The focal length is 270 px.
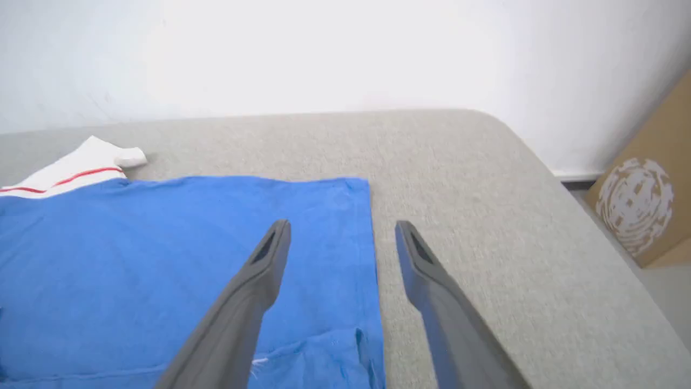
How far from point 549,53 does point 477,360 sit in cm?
68.0

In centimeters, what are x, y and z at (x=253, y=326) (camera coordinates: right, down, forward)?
(-2.4, 3.6, 7.1)

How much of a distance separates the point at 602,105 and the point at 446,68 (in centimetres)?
40.3

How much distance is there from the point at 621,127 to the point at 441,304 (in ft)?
2.964

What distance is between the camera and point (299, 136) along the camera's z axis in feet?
1.256

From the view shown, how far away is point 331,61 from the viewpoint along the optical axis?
0.532 m

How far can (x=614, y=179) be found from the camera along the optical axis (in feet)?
2.165

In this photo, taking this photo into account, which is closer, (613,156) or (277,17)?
(277,17)

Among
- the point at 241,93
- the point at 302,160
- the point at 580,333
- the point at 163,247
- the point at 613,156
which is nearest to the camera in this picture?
the point at 580,333

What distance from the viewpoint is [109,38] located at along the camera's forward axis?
485mm

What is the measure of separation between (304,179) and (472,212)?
189mm

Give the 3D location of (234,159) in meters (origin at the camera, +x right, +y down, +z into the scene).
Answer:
(-0.143, -0.043, 0.344)

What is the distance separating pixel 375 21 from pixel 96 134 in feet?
1.693

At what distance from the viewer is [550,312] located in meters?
0.215

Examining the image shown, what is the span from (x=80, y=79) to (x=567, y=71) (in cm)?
103.4

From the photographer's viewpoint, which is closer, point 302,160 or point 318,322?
point 318,322

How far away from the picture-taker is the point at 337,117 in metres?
0.425

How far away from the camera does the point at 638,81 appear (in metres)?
0.552

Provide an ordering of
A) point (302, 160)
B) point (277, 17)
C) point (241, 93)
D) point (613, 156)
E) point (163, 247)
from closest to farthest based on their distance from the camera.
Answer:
point (163, 247) < point (302, 160) < point (277, 17) < point (241, 93) < point (613, 156)

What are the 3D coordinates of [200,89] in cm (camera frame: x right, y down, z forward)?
(-30.8, -22.2, 56.5)

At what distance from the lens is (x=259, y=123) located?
41.7 cm

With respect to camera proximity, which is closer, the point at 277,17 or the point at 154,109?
the point at 277,17

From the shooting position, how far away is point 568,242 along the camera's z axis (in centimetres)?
26.2
